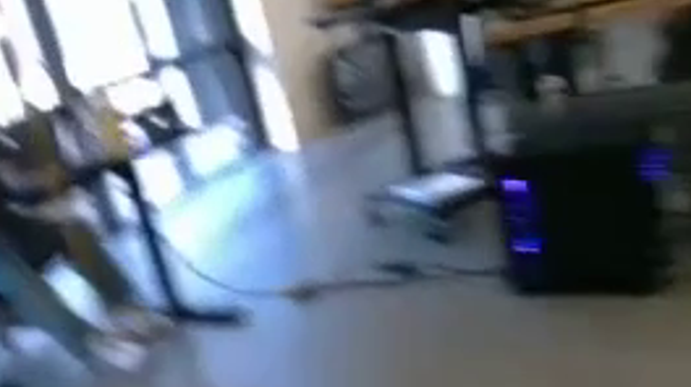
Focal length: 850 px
Input: Please compare pixel (352, 220) and pixel (85, 320) and say which is nearer to the camera.
Output: Pixel (85, 320)
Input: Estimate how far from the lens pixel (257, 257) is.
Output: 14.8 feet
Input: For this photo, is pixel (367, 375) or pixel (571, 45) closer to the camera?
Output: Pixel (367, 375)
Input: Ranking pixel (524, 98) and pixel (569, 181) by distance from the camera, which comes out farther?
Output: Pixel (524, 98)
Input: Give me the direct distance from pixel (524, 98) to pixel (571, 45).
Output: 0.9 feet
